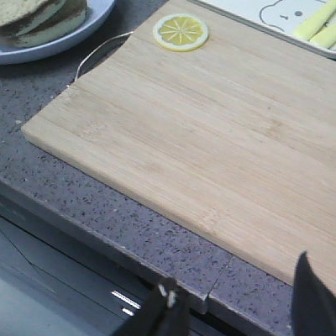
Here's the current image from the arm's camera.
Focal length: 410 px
(1) Work out how far the gripper fingertips are from the wooden cutting board seen at (x=249, y=143). Tell me briefly.
Solution: Something like 26.2 cm.
